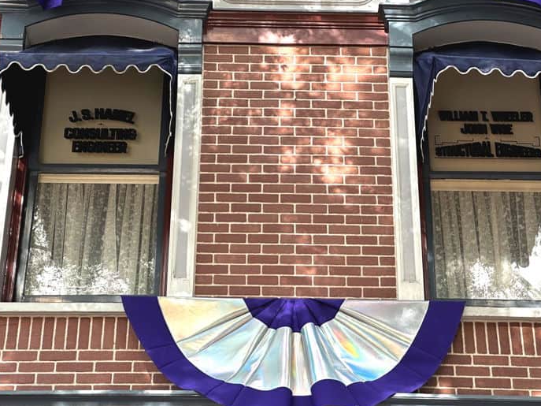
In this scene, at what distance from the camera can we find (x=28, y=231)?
7.88 m

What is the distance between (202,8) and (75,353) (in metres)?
3.21

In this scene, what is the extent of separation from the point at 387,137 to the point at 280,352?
2.12m

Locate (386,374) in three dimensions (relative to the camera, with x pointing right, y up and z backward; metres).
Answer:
(0.86, -1.28, -6.75)

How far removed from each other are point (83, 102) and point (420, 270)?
11.4ft

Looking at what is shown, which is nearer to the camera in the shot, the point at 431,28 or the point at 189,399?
the point at 189,399

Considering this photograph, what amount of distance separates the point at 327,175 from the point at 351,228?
20.2 inches

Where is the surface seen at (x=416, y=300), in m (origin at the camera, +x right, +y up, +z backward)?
(1.13, -0.76, -7.01)

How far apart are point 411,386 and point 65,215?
3348 mm

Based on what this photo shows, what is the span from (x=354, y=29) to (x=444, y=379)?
127 inches

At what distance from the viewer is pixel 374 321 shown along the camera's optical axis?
693 centimetres

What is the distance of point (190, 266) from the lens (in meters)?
7.20

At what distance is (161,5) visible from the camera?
26.4 feet

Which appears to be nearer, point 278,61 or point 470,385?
point 470,385

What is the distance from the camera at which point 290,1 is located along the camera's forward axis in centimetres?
821

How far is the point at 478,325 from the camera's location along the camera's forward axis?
700 cm

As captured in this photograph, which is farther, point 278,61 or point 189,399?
point 278,61

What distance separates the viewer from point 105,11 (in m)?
8.02

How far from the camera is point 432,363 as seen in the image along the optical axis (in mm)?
6796

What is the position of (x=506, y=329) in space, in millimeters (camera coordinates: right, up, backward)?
(1825, -974, -6987)

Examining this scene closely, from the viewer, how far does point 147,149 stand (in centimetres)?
818
